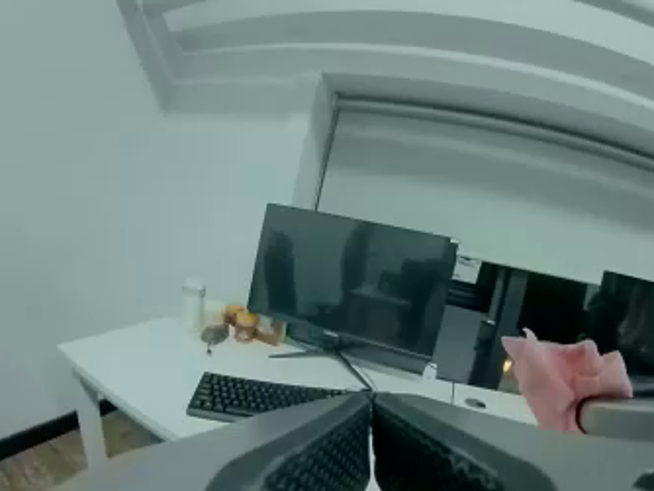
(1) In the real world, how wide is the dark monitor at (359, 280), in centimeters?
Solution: 36
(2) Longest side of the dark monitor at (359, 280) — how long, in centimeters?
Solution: 60
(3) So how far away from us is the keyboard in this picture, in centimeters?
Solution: 57
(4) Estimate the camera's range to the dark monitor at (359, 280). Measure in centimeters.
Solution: 87
